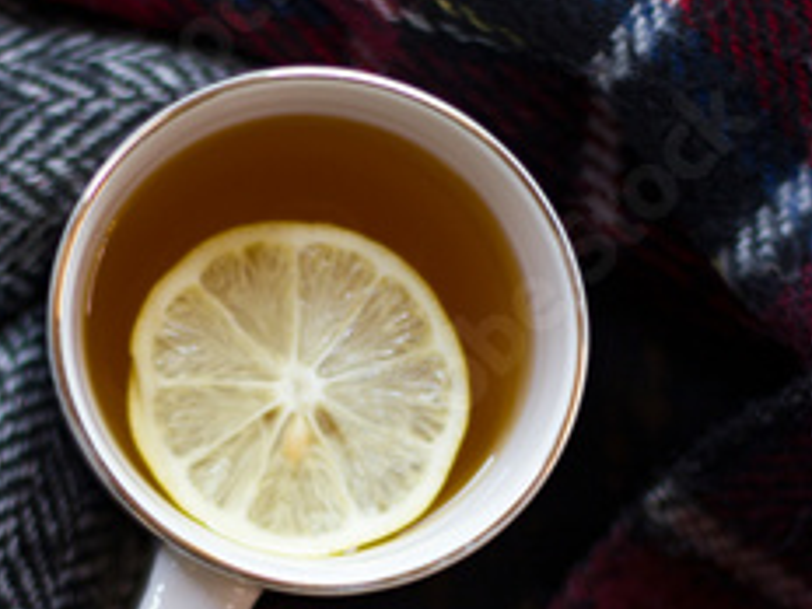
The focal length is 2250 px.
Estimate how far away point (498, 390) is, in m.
0.36
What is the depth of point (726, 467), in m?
0.38
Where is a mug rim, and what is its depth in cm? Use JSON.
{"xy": [225, 547], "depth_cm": 34.0}
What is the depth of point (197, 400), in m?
0.36
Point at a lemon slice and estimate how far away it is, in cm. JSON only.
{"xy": [295, 386], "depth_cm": 36.2}
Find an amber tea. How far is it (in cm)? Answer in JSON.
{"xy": [330, 197], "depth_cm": 36.8}
